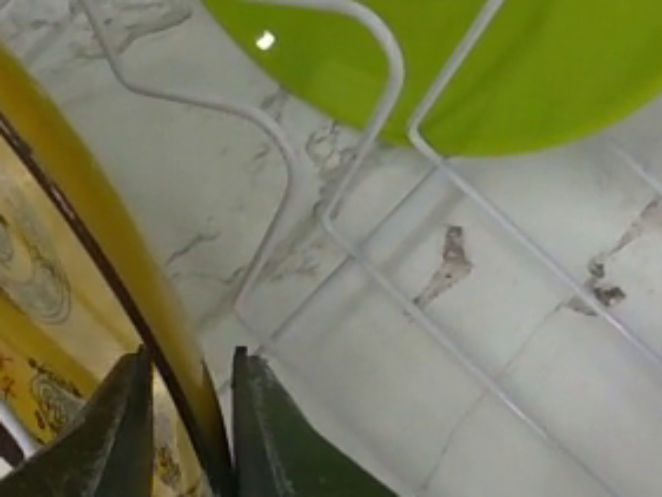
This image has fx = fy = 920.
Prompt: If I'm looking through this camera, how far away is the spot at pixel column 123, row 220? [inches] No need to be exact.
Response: 4

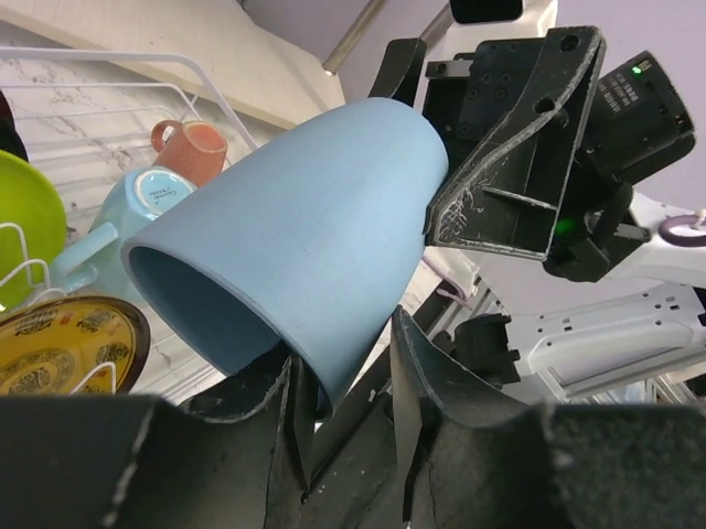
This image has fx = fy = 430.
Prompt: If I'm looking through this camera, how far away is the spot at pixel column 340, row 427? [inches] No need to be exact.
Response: 19

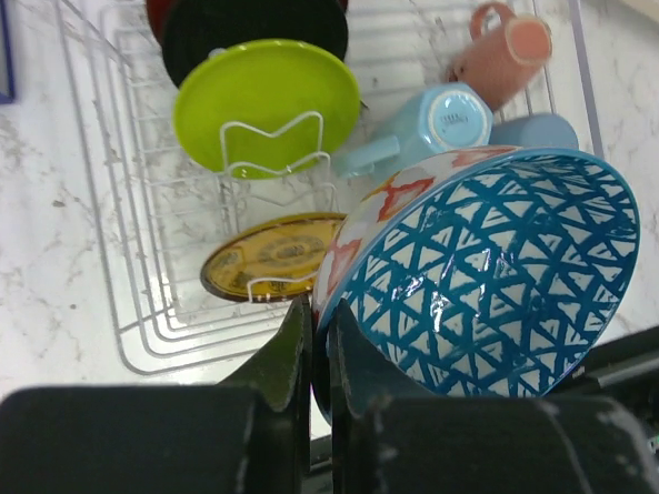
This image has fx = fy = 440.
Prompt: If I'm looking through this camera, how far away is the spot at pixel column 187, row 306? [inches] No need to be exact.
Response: 16

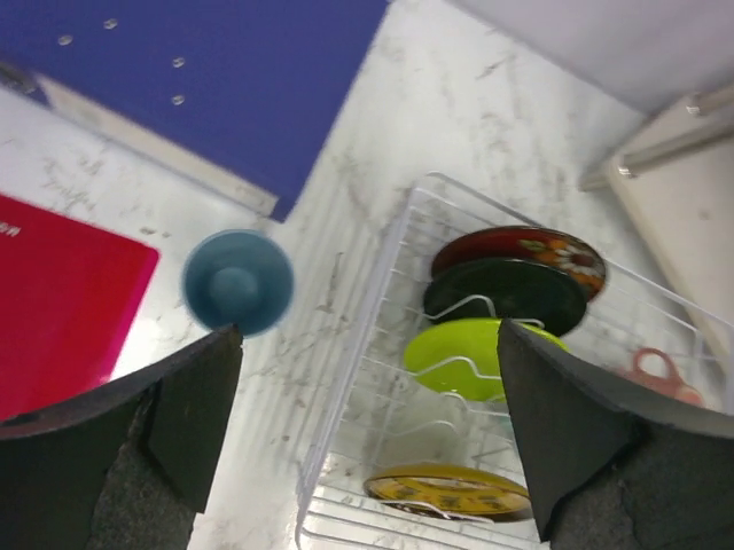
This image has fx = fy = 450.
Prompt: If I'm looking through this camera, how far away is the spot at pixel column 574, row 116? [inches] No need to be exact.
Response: 23

